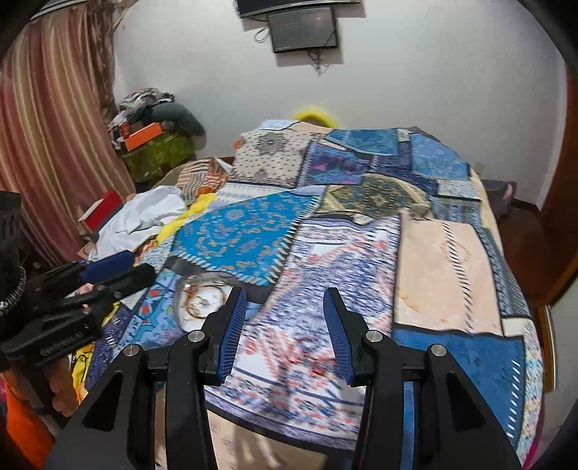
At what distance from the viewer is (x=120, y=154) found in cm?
131.5

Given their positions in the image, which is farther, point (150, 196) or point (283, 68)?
point (283, 68)

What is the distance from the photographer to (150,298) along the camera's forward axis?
30.7 centimetres

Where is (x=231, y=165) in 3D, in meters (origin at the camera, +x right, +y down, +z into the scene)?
(-0.245, -0.362, 1.033)

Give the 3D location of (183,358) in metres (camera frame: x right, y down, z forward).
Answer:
(-0.034, 0.041, 0.063)

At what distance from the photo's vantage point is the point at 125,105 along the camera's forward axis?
119.2cm

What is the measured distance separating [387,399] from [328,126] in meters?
1.527

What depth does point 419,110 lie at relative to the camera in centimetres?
102.3

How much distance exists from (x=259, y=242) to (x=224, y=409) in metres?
0.253

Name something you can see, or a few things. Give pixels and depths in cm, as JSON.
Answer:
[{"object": "tray", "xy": [192, 318], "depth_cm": 25.0}]

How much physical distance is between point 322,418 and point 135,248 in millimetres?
756

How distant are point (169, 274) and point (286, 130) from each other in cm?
57.0

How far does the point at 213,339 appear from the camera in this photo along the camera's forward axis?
76 mm

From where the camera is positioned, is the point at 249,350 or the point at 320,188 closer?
the point at 249,350

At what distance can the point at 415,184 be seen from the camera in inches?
19.08

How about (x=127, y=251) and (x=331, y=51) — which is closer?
(x=127, y=251)

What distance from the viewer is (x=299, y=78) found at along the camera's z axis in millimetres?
1139

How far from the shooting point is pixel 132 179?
5.017 feet
